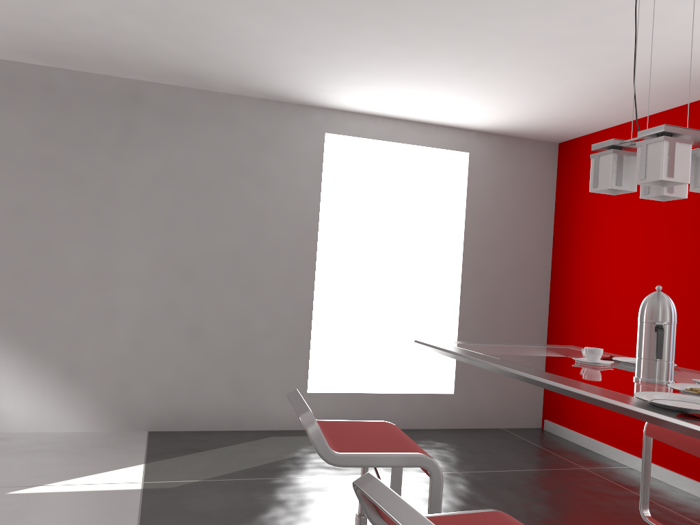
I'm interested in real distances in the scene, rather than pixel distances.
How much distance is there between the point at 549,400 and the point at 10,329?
4388mm

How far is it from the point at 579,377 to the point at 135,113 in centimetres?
381

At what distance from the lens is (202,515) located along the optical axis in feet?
10.0

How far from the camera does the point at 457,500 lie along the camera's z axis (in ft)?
11.5

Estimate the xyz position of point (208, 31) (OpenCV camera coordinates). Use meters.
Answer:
(-0.81, -1.33, 3.49)

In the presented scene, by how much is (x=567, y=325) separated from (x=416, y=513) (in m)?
4.57

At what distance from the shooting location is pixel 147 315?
4.51 metres

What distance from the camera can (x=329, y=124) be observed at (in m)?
4.92

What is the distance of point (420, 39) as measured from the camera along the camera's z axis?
3387 millimetres

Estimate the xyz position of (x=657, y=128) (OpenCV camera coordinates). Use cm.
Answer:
(86, -38, 170)

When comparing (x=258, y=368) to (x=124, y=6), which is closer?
(x=124, y=6)

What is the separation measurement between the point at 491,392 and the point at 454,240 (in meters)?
1.38

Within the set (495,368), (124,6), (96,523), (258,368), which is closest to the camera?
(495,368)

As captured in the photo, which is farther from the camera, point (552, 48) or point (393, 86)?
point (393, 86)

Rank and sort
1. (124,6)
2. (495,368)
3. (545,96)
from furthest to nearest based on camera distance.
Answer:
(545,96), (124,6), (495,368)

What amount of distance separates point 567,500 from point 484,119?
291 centimetres

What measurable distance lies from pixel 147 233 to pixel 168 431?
149 centimetres

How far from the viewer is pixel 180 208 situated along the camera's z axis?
15.0 ft

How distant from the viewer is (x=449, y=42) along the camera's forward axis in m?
3.40

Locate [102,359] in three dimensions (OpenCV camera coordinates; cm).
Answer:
(-181, 70, 442)

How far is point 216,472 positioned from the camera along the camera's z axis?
146 inches

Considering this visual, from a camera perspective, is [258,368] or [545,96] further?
[258,368]

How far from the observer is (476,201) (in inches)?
209
